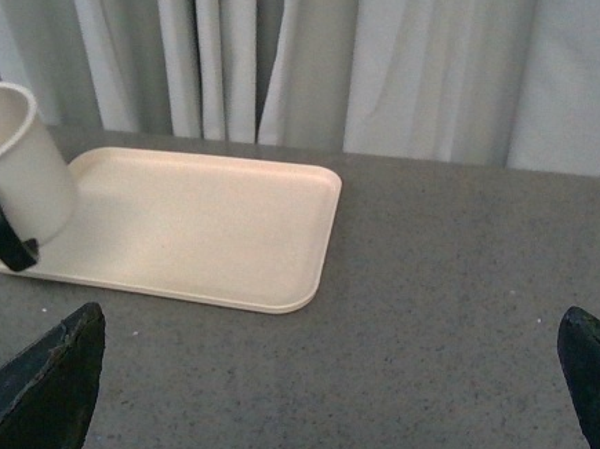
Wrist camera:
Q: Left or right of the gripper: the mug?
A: left
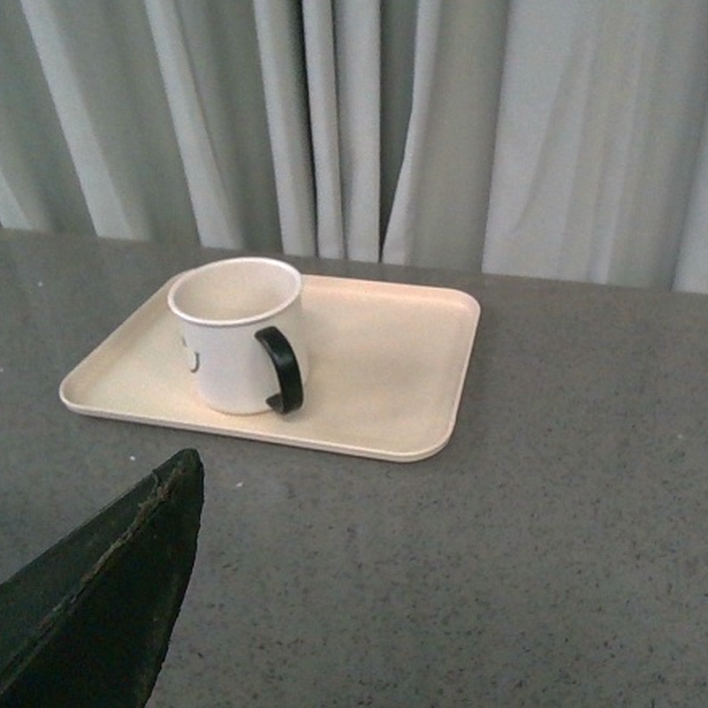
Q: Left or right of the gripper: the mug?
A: left
